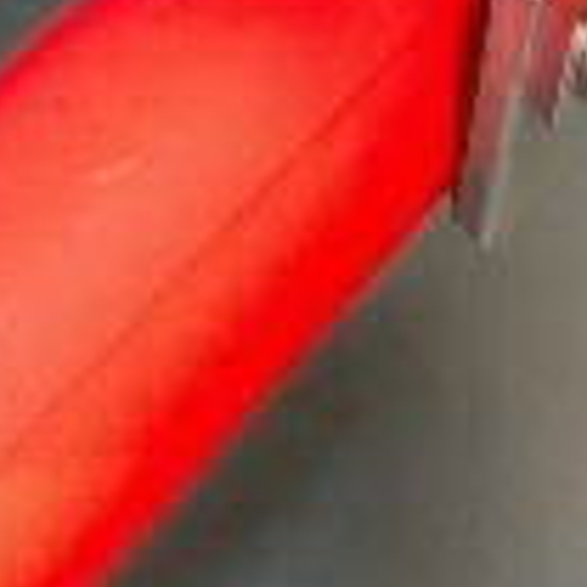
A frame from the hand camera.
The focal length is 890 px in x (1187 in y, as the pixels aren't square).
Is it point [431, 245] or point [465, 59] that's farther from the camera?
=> Point [431, 245].
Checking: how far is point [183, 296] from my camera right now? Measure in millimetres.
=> About 116 mm.
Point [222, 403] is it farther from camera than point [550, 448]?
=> No.
